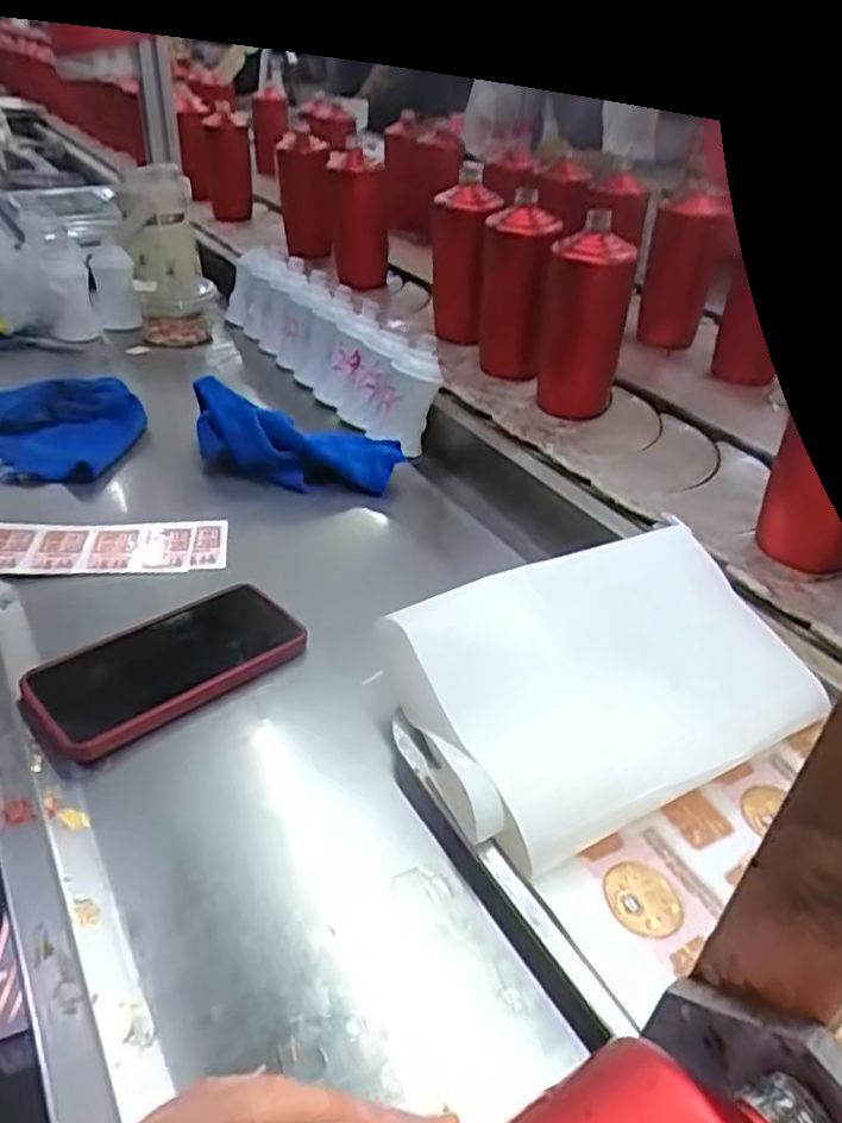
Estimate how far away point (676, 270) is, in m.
0.950
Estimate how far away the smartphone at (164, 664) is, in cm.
50.2
